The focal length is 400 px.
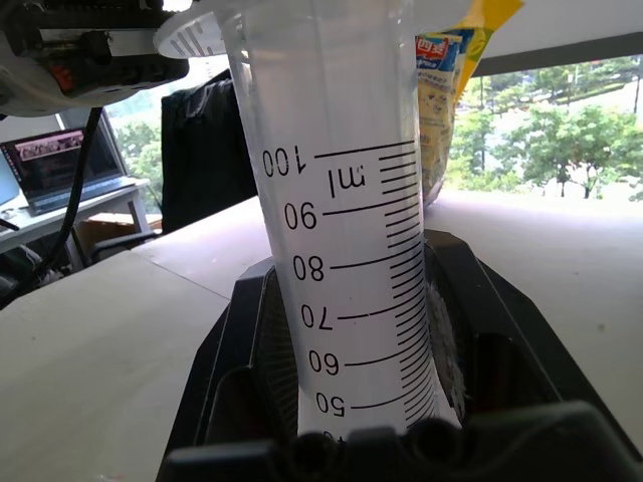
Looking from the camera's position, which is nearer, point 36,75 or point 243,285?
point 243,285

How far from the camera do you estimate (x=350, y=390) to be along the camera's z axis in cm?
8.3

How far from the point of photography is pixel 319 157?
0.07m

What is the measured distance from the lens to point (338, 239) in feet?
0.24

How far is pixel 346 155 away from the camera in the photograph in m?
0.07

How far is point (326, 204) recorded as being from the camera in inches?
2.86

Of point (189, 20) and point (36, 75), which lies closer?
point (189, 20)

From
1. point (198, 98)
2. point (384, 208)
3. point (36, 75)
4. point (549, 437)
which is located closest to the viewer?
point (549, 437)

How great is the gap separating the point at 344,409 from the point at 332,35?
0.07m

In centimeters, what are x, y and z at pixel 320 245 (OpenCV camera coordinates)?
(0.1, 0.1, 7.5)

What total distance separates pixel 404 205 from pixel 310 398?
46 mm

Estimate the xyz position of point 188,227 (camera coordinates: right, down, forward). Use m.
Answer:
(-0.192, -0.020, 0.597)

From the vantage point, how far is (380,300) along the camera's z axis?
3.07 inches

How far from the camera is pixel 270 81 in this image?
0.232 feet

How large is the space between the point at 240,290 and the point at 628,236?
17.53 inches

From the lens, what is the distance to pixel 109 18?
0.435ft

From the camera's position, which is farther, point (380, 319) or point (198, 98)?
point (198, 98)

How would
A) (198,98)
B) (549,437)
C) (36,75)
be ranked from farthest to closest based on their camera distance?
(198,98) > (36,75) > (549,437)

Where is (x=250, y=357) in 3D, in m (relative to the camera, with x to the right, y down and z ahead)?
(-0.010, 0.018, 0.063)

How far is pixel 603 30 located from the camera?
1.734 feet

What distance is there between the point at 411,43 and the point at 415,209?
1.23 inches

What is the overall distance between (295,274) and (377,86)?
0.126 feet

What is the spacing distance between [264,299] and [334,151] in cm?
3.1
